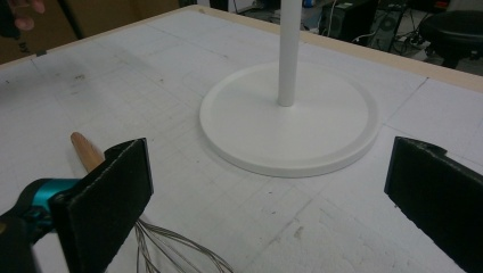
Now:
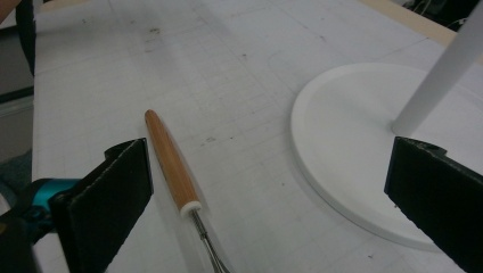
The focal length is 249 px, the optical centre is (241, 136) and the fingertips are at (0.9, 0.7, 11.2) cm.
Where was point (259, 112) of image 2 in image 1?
[175, 116]
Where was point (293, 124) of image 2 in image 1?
[201, 117]
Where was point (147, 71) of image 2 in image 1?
[74, 107]
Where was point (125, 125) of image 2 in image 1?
[54, 152]
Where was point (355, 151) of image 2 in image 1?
[253, 124]
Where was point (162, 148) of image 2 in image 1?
[89, 160]
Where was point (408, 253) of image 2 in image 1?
[299, 182]
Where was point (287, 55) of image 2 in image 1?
[197, 73]
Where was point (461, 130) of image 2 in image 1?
[328, 93]
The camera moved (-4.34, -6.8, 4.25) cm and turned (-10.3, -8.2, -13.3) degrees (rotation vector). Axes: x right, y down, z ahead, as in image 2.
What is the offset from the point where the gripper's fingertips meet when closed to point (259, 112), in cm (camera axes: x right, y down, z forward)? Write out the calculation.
In image 1: (175, 116)
Lens distortion: small
With the camera's turn undone = (175, 116) rotated by (10.3, 8.2, 13.3) degrees = (222, 60)
Disparity in y = 60 − 112 = -52 px
Pixels from centre = 60 − 136 = -76 px
Depth = (focal length × move down − pixels from centre × move ahead) / disparity = (249 × (-6.8) − (-76) × 4.25) / (-52) = (-1693.2 − (-323)) / (-52) = -1370.2 / (-52) = 26.4 cm
Right of the camera = (x − centre x) × depth / focal length = (259 − 241) × 26.4 / 249 = 1.9 cm
Down from the camera = (y − centre y) × depth / focal length = (112 − 136) × 26.4 / 249 = -2.5 cm
Offset = (right, down, depth) − fingertips = (1.9, -2.5, 26.4) − (0.9, 0.7, 11.2) = (1.0, -3.2, 15.2) cm
Is that point where the fingertips would close? no
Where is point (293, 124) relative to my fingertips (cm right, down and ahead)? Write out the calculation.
In image 1: (201, 117)
Lens distortion: small
With the camera's turn undone = (201, 117) rotated by (10.3, 8.2, 13.3) degrees = (247, 67)
Disparity in y = 67 − 124 = -57 px
Pixels from centre = 67 − 136 = -69 px
Depth = (focal length × move down − pixels from centre × move ahead) / disparity = (249 × (-6.8) − (-69) × 4.25) / (-57) = (-1693.2 − (-293.25)) / (-57) = -1399.95 / (-57) = 24.6 cm
Right of the camera = (x − centre x) × depth / focal length = (293 − 241) × 24.6 / 249 = 5.1 cm
Down from the camera = (y − centre y) × depth / focal length = (124 − 136) × 24.6 / 249 = -1.2 cm
Offset = (right, down, depth) − fingertips = (5.1, -1.2, 24.6) − (0.9, 0.7, 11.2) = (4.2, -1.9, 13.4) cm
Is that point where the fingertips would close? no
